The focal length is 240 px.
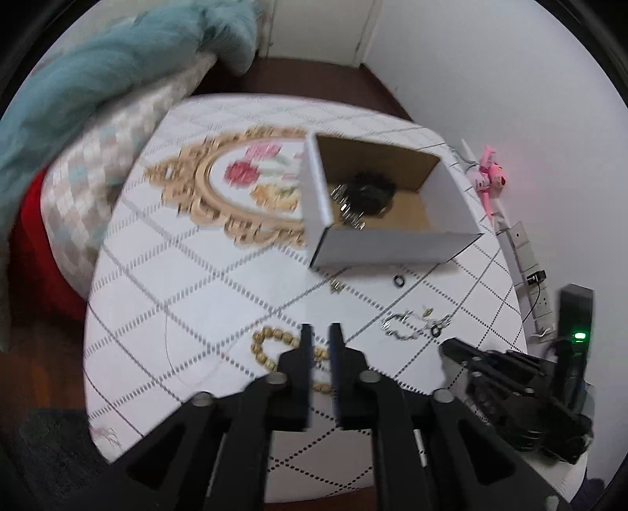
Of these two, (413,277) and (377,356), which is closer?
(377,356)

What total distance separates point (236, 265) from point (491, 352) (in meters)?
0.27

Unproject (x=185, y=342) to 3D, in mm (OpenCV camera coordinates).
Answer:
(-112, 65, 178)

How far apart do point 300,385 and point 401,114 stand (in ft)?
5.61

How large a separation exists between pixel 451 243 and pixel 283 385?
223 millimetres

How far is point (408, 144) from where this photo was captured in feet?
1.24

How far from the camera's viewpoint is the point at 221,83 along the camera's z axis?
3.758 feet

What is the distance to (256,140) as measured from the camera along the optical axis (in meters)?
0.30

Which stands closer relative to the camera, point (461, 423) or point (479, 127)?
point (461, 423)

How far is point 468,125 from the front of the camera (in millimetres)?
789

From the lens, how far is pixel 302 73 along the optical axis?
1.39 metres

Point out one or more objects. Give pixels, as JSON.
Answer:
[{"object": "bead bracelet", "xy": [271, 347]}]

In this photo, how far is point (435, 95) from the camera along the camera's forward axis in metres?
0.94

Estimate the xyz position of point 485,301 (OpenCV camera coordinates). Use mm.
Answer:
(229, 46, 266)

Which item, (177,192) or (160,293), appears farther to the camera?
(177,192)

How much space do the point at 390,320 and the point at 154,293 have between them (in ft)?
0.76

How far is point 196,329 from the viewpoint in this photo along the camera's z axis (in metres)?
0.18

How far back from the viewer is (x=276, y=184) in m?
0.27
